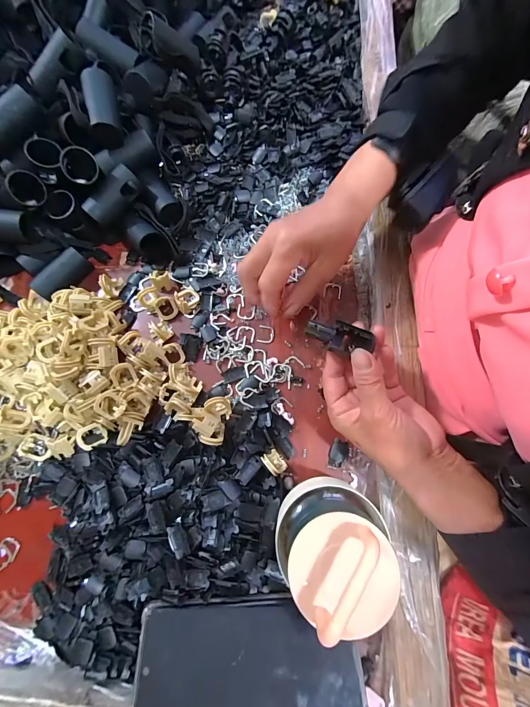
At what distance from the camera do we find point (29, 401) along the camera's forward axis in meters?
0.282

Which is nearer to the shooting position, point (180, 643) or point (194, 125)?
point (180, 643)

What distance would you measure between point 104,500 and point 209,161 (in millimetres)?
370

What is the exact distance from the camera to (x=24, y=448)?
269mm

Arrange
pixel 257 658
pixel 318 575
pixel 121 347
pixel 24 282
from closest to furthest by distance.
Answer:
1. pixel 318 575
2. pixel 257 658
3. pixel 121 347
4. pixel 24 282

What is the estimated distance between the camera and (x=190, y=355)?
12.40 inches

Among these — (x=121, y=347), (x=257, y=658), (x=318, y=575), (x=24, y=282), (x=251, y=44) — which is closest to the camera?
(x=318, y=575)

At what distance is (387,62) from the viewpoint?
0.378m

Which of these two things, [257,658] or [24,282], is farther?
[24,282]

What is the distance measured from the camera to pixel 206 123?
359 millimetres

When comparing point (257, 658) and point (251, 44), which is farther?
point (251, 44)

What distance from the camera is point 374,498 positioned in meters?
0.264

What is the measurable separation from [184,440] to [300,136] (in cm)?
35.9

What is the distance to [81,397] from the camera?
0.281 meters

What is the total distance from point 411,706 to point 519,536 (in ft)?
0.490

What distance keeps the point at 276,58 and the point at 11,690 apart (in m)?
0.681

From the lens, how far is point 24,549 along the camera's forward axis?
0.277 metres

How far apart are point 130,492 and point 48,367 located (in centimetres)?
13.5

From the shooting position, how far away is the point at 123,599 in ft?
0.806

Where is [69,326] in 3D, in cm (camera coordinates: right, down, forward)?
(-19.6, -2.7, 30.2)

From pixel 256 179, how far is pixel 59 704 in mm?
495

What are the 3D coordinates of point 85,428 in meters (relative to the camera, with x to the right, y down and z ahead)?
(-0.163, 0.068, 0.274)

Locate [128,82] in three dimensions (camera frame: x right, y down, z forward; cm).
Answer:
(-14.0, -27.8, 31.0)
